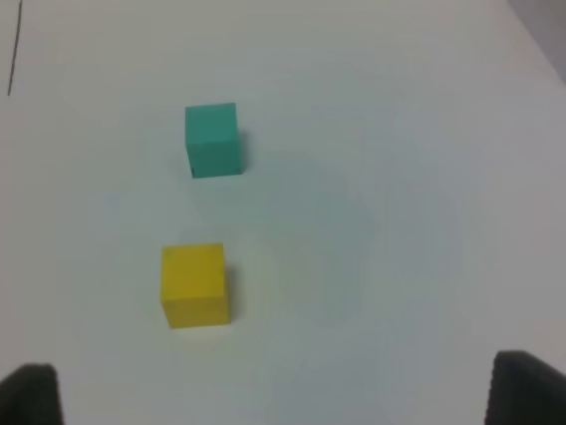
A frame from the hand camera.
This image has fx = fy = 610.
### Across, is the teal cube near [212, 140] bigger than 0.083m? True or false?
False.

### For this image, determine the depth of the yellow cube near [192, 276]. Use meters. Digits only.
0.367

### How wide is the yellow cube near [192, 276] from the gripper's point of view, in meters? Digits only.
0.039

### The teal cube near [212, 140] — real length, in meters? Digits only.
0.054

